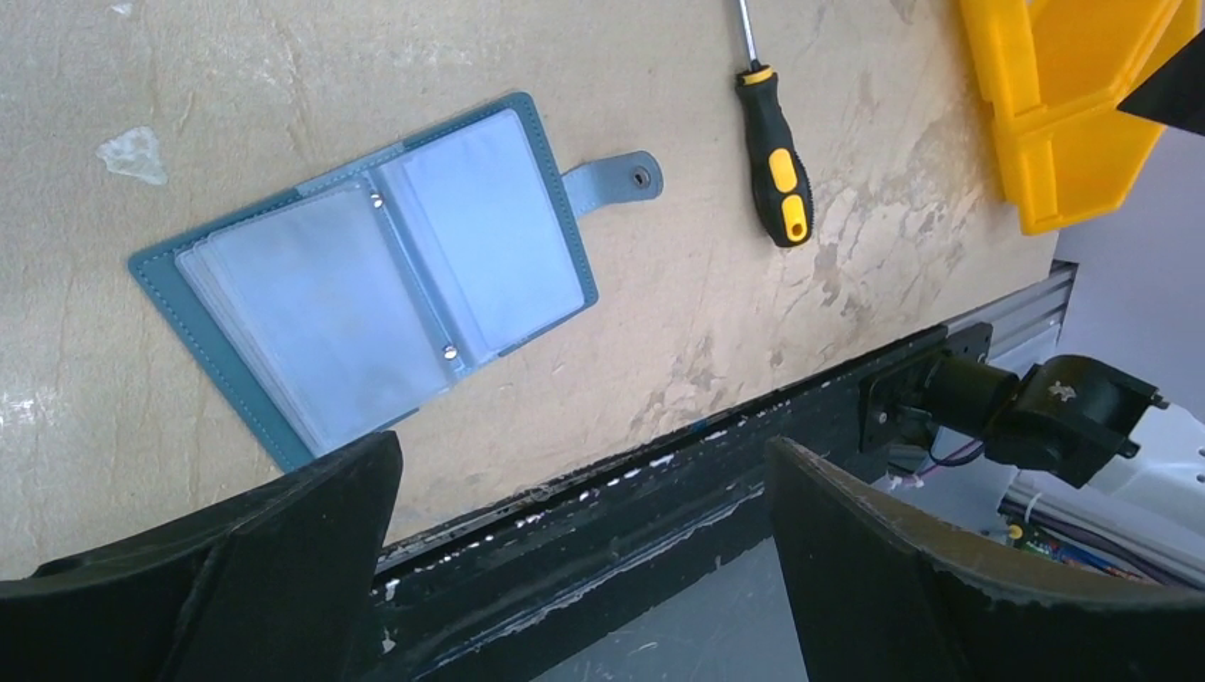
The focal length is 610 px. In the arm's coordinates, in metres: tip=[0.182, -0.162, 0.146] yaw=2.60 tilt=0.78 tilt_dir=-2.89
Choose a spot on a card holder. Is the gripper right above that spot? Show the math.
Card holder: pixel (340, 297)
Going straight down, the gripper lands at: (408, 324)
Offset right in the picture ≈ -0.025 m
Offset up in the picture ≈ 0.014 m
Picture right, in the arm's axes = (cos(yaw), sin(yaw)) = (cos(2.60), sin(2.60)) = (-0.857, 0.516)
Picture up, in the arm's axes = (-sin(yaw), cos(yaw)) = (-0.516, -0.857)
Move = offset right × picture right + offset up × picture up = -0.025 × (-0.857, 0.516) + 0.014 × (-0.516, -0.857) = (0.014, -0.025) m
Target = tip + move = (0.182, -0.162) + (0.014, -0.025) = (0.196, -0.187) m
Distance to move = √(0.014² + (-0.025)²) = 0.029 m
Lined up (within 0.02 m)? 0.029 ≥ 0.02, so no
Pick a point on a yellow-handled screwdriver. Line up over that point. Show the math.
Yellow-handled screwdriver: pixel (780, 176)
Going straight down, the gripper lands at: (408, 324)
Offset right in the picture ≈ 0.203 m
Offset up in the picture ≈ 0.054 m
Picture right, in the arm's axes = (cos(yaw), sin(yaw)) = (cos(2.60), sin(2.60)) = (-0.857, 0.516)
Picture up, in the arm's axes = (-sin(yaw), cos(yaw)) = (-0.516, -0.857)
Move = offset right × picture right + offset up × picture up = 0.203 × (-0.857, 0.516) + 0.054 × (-0.516, -0.857) = (-0.202, 0.058) m
Target = tip + move = (0.182, -0.162) + (-0.202, 0.058) = (-0.020, -0.104) m
Distance to move = √((-0.202)² + 0.058²) = 0.210 m
Already lined up (within 0.02 m)? 0.210 ≥ 0.02, so no
